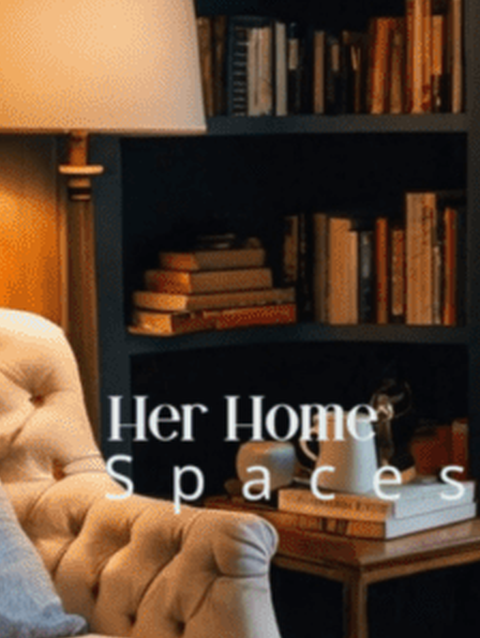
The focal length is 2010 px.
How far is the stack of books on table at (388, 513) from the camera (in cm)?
352.1
